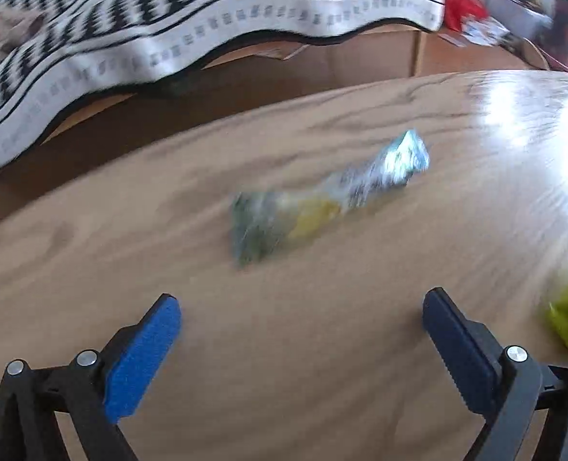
How far away from the viewer does the point at column 394, row 344 sit? I need it in inches.
4.2
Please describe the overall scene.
A crumpled, shiny wrapper lies on a wood-grain surface, with two dark gripper fingers entering from the lower corners. A black-and-white patterned fabric is visible beyond the edge of the surface, and a yellow-green object is partly visible at the right.
Is the point at column 367, row 76 at a shallower depth than the slim snack wrapper at column 327, row 198?
No
how far the slim snack wrapper at column 327, row 198 from the point at column 387, row 372
I need it in inches.
3.0
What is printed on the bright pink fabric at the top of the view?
The fabric is black and white, with a geometric pattern.
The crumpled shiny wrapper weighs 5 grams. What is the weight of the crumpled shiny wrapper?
5 grams.
Please report the distance between the lens and the point at column 387, row 372. I need it in inches.
4.0
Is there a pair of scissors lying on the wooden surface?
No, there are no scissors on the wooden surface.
